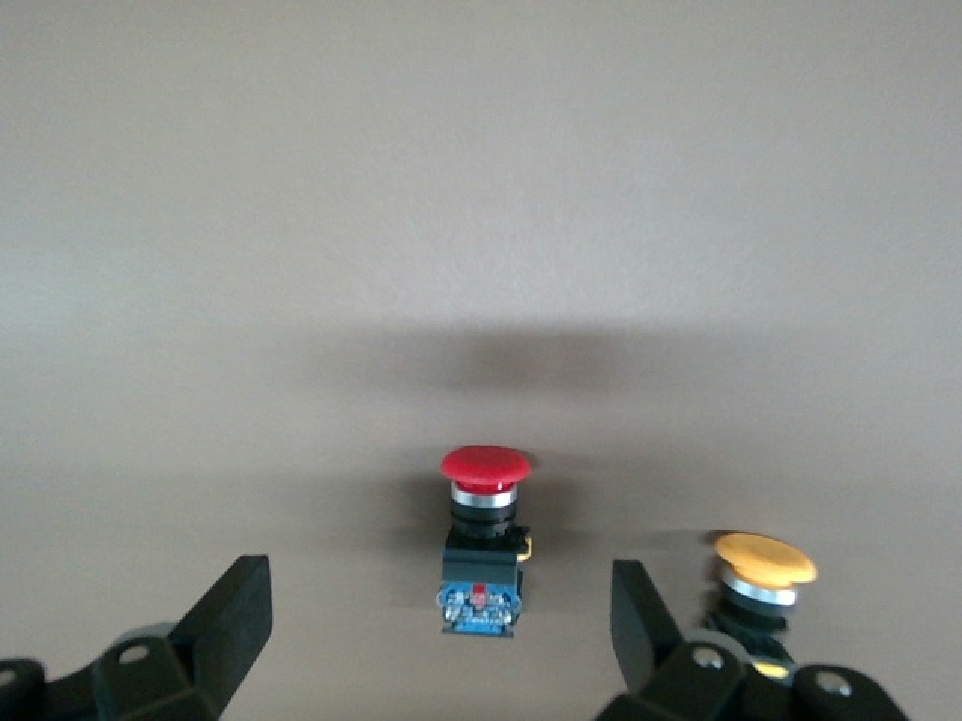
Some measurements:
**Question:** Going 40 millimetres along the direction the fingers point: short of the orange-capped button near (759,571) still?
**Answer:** Yes

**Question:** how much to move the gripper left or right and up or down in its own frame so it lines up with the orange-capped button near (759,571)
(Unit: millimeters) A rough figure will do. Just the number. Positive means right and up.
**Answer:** [+126, -36]

